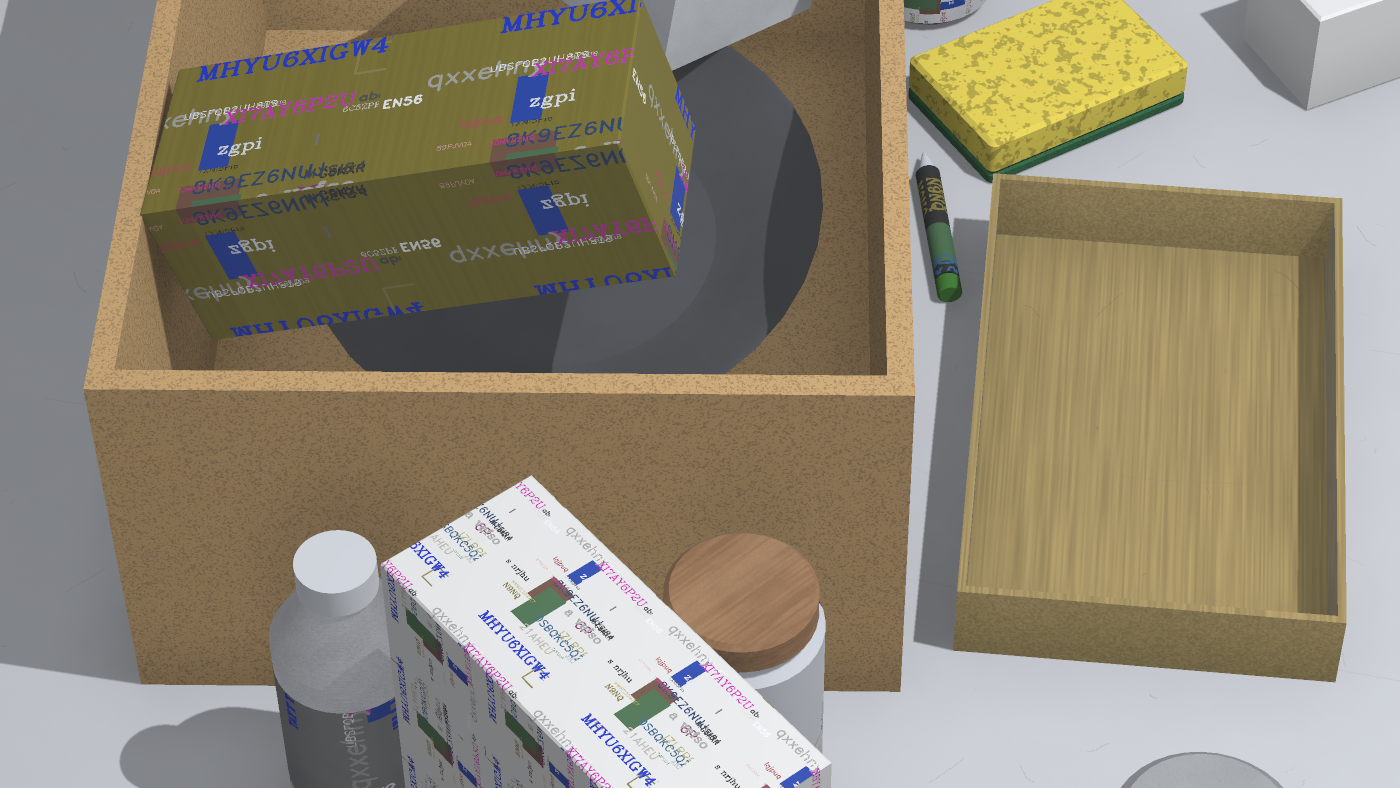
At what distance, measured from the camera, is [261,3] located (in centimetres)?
166.8

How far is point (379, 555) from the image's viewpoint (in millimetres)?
1361

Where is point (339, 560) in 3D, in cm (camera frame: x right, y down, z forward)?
(-13.0, 6.0, 129.1)

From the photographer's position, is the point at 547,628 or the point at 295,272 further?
the point at 295,272

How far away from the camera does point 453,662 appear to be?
1.181m

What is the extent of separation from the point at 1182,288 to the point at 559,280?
0.330m

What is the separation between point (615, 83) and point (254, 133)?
5.74 inches

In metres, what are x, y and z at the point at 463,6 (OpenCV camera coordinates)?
(-0.110, -0.180, 1.673)

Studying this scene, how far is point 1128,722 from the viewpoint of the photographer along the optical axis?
4.602 feet

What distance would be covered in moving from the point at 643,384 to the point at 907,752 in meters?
0.200

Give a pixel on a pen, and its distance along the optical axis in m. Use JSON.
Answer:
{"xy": [938, 231], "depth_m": 1.577}

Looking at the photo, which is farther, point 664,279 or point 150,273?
point 664,279

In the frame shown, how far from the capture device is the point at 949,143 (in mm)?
1632

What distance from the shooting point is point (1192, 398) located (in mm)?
1517

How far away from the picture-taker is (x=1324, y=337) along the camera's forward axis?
1.541m

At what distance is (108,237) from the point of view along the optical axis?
159.5 centimetres

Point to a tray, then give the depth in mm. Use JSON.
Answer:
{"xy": [1158, 430], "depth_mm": 1505}

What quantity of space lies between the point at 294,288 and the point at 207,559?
10.9 cm

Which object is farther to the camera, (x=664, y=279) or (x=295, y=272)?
(x=664, y=279)
